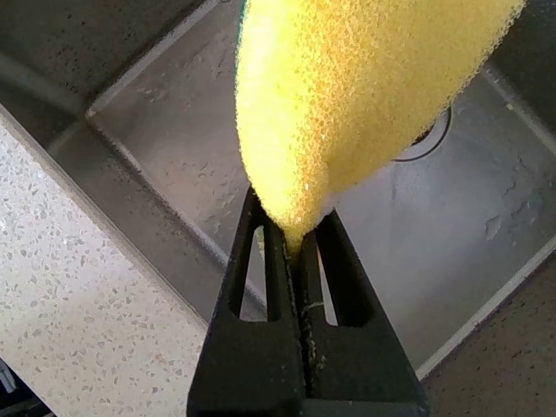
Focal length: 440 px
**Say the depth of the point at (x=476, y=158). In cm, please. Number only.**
53.1

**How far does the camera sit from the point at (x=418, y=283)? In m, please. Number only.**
0.515

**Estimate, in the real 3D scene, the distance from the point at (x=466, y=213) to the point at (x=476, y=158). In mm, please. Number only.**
66

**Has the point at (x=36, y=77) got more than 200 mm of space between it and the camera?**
Yes

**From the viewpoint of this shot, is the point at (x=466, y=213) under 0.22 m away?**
No

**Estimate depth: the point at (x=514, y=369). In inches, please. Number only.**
16.7

